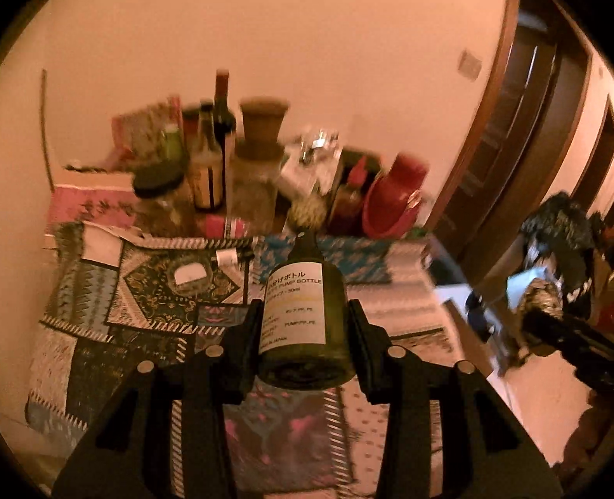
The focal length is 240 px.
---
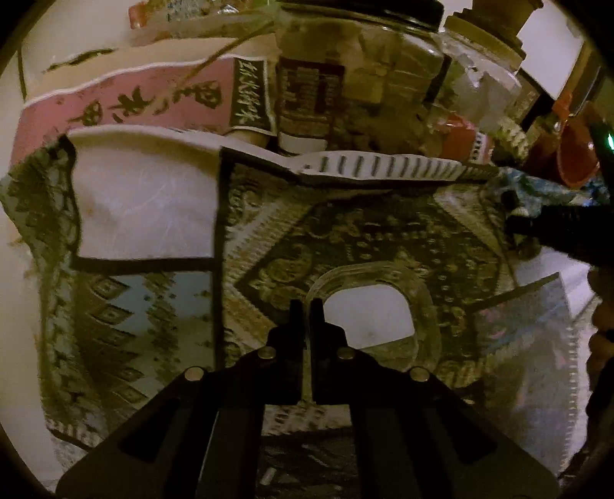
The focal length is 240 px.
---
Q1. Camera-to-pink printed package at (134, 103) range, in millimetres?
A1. 124

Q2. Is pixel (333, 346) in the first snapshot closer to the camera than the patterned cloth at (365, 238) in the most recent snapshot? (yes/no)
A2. yes

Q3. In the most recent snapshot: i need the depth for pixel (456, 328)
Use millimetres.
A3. 136

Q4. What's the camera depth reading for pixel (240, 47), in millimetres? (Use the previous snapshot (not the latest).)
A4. 391

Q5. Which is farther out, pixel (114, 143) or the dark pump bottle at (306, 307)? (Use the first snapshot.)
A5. pixel (114, 143)

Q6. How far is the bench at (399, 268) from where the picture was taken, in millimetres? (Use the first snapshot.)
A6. 442

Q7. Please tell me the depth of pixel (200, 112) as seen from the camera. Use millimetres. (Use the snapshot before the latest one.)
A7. 328

